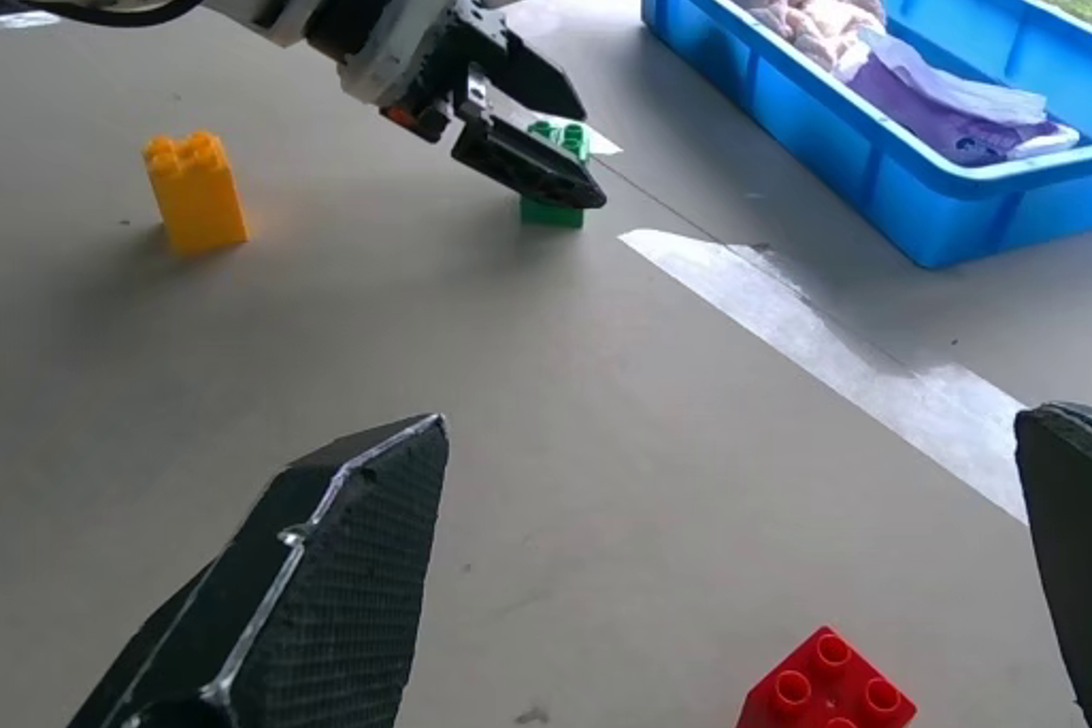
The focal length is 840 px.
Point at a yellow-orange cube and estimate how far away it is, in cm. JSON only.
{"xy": [190, 169], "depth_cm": 34.2}
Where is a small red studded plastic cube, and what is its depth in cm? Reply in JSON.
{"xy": [824, 718], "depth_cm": 19.8}
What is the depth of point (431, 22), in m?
0.341
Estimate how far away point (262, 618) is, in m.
0.061
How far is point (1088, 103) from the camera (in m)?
0.566
